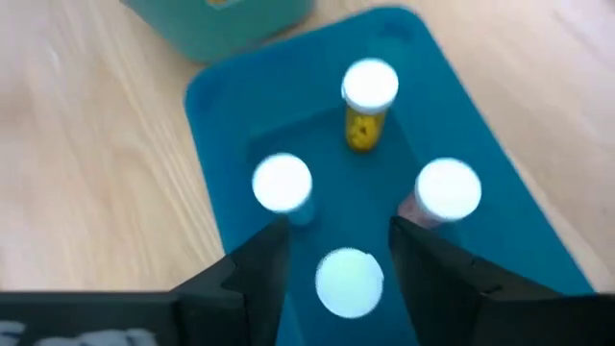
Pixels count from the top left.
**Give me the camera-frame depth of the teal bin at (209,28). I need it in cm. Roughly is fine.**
20 cm

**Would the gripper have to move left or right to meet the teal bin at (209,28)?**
left

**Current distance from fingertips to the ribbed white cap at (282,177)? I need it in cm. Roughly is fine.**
4 cm

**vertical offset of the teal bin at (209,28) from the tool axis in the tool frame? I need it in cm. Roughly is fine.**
7 cm up

